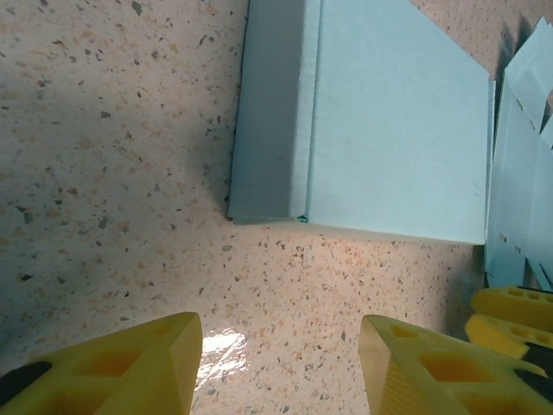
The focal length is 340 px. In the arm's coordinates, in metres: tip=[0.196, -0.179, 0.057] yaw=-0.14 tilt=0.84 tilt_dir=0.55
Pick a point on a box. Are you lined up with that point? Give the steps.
Box: pixel (380, 130)
Where the gripper would land if it went straight down: (201, 297)
Gap right in the image ~ 0.054 m
Gap up in the image ~ 0.065 m
Image right, in the arm's axes = (cos(yaw), sin(yaw)) = (cos(-0.14), sin(-0.14)) = (0.990, -0.140)
Image up, in the arm's axes = (-sin(yaw), cos(yaw)) = (0.140, 0.990)
Move = gap right * image right + gap up * image up = 0.054 * (0.990, -0.140) + 0.065 * (0.140, 0.990) = (0.063, 0.057) m
Goal = tip + move = (0.196, -0.179) + (0.063, 0.057) = (0.259, -0.122) m
Length of the move = sqrt(0.063**2 + 0.057**2) = 0.085 m
Lined up (within 0.02 m)? 0.085 >= 0.02, so no
